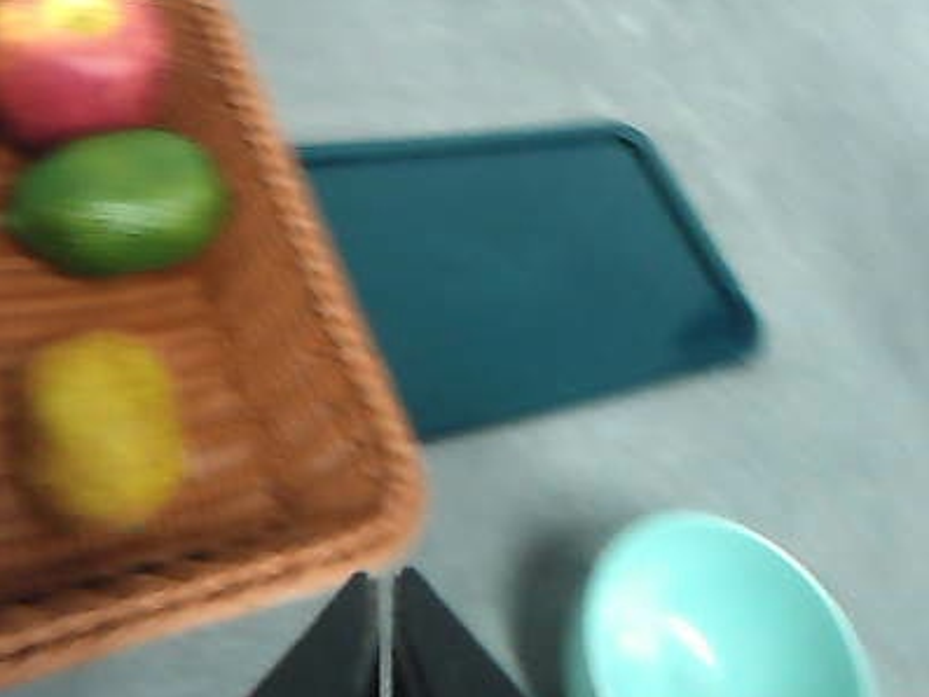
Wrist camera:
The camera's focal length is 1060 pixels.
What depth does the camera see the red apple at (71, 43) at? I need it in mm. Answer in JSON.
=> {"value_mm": 400}
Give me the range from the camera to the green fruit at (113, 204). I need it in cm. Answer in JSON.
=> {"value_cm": 39}
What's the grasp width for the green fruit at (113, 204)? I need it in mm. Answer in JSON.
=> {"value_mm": 52}
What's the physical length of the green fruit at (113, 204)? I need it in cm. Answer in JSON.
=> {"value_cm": 8}
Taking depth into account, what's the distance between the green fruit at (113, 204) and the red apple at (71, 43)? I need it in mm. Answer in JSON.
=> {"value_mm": 64}
